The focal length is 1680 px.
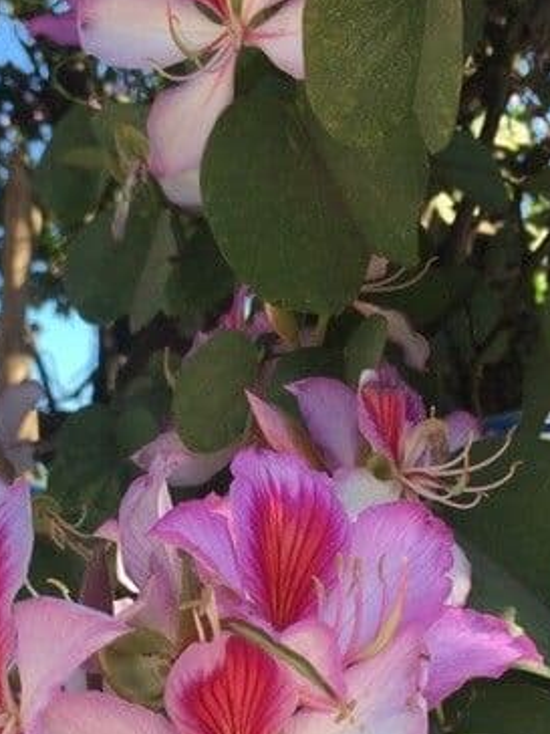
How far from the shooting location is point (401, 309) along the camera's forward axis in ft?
3.14

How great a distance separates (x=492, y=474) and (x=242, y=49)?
213 mm

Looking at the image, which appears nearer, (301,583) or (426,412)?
(301,583)

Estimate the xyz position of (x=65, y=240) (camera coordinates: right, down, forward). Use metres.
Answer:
(-0.16, -0.10, 1.29)

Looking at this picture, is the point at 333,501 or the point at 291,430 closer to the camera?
the point at 333,501

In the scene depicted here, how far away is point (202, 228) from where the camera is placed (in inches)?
40.7

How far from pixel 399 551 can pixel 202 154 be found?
0.96ft

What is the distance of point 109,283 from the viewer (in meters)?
1.11

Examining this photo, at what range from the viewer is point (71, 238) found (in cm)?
120

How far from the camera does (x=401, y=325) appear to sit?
2.87 ft

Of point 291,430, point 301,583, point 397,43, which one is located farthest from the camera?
point 291,430

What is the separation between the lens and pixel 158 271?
3.45 ft

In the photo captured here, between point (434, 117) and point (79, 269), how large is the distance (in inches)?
23.0

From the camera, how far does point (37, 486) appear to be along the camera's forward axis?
4.37 ft

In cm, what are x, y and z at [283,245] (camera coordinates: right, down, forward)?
(0, -5, 70)

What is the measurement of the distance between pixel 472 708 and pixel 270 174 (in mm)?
230

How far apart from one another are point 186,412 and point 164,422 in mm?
360

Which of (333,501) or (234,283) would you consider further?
(234,283)

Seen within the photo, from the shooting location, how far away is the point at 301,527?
483 mm

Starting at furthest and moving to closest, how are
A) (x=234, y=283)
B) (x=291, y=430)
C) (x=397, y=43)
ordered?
1. (x=234, y=283)
2. (x=291, y=430)
3. (x=397, y=43)

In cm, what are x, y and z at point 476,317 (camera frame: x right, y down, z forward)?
(13, -3, 109)

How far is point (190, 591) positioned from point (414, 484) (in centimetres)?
23

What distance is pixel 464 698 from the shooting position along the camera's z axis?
2.11ft
